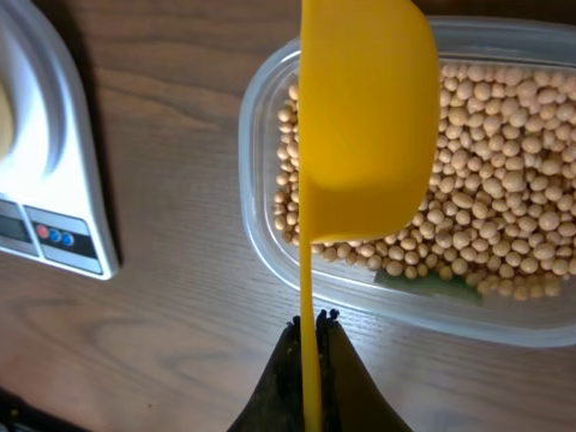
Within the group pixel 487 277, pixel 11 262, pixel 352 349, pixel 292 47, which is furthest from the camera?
pixel 11 262

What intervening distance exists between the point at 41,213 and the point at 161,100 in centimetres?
14.7

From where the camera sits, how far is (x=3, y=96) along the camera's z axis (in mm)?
252

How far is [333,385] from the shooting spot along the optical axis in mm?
65

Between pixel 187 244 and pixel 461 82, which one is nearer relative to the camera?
pixel 461 82

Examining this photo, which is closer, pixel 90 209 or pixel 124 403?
pixel 90 209

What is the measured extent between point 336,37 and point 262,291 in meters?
0.236

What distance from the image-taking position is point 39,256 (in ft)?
1.156

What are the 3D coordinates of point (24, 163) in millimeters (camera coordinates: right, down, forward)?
(-188, -37, 283)

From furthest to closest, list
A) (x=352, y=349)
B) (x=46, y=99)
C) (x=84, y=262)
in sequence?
1. (x=84, y=262)
2. (x=46, y=99)
3. (x=352, y=349)

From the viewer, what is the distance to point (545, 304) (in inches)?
6.22

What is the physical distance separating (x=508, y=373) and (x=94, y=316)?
1.172ft

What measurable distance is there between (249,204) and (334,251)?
0.156ft

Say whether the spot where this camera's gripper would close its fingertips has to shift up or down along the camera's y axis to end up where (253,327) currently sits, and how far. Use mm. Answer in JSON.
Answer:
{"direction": "down", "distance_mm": 53}

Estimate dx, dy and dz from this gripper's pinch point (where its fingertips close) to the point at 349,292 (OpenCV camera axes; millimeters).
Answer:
(27, 2, 92)

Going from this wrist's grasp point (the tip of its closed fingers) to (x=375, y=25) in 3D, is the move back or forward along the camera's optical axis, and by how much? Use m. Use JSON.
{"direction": "back", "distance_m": 0.018}

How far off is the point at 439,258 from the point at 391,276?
2.4 centimetres

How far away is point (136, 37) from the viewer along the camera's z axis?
25.2cm

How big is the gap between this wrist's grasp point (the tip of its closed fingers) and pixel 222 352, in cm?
25.9

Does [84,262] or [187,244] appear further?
[84,262]

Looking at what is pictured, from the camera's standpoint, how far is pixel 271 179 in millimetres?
184

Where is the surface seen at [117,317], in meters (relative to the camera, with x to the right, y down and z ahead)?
(-0.160, 0.095, 0.369)

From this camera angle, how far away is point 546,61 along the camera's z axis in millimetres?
121

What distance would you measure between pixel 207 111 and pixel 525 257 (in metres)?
0.199

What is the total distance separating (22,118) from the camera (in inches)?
10.36

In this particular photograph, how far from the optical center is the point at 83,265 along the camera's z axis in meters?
0.333

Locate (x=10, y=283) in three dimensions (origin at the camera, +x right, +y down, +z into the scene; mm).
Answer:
(-291, 71, 415)
